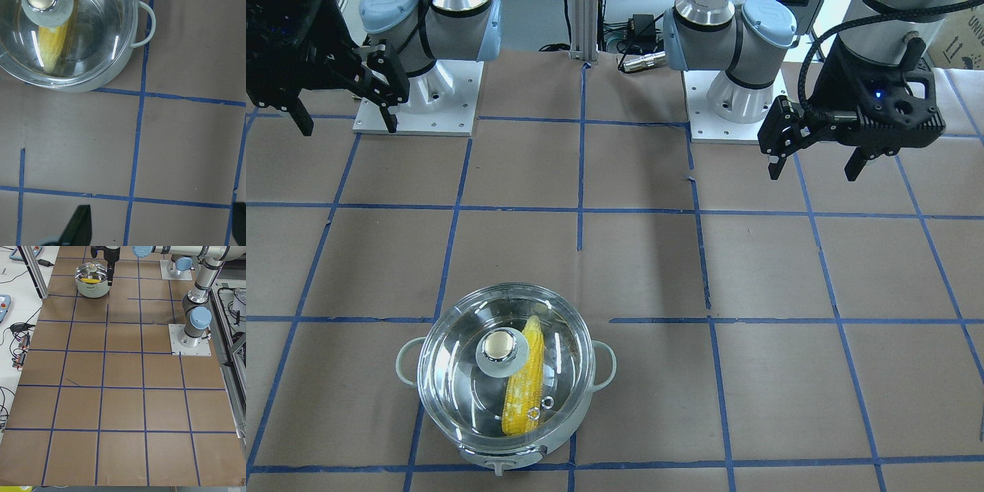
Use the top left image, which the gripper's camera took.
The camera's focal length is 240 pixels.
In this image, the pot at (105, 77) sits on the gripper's left.
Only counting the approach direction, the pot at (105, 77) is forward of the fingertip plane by 26.2 centimeters.
